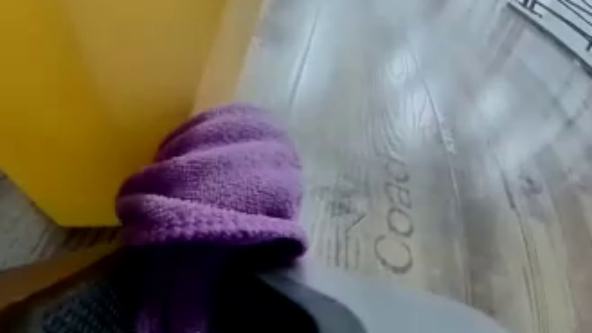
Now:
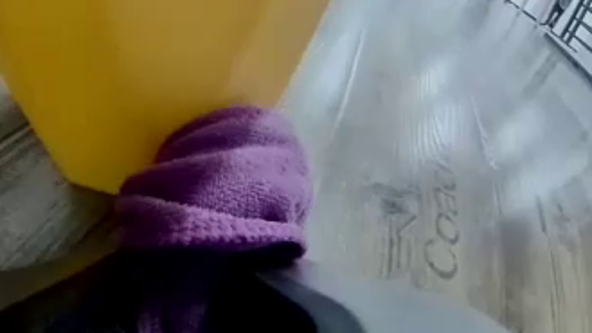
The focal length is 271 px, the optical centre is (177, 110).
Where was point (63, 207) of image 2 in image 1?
[26, 244]
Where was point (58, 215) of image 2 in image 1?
[21, 251]
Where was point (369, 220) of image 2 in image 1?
[315, 224]
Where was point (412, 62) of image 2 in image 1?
[366, 54]
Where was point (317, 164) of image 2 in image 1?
hidden
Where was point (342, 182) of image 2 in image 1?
hidden
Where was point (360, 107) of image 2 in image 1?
[308, 110]
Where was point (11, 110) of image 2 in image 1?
out of view
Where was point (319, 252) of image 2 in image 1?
hidden
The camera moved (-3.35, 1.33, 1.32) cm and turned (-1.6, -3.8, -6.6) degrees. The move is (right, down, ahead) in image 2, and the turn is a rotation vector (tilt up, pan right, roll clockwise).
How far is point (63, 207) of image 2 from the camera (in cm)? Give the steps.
Same point in image 1: (26, 244)
Lens distortion: too large to triangulate
Depth ~ 16.0 cm
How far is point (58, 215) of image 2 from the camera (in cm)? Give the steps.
Same point in image 1: (21, 251)
Lens distortion: too large to triangulate
Depth ~ 15.6 cm
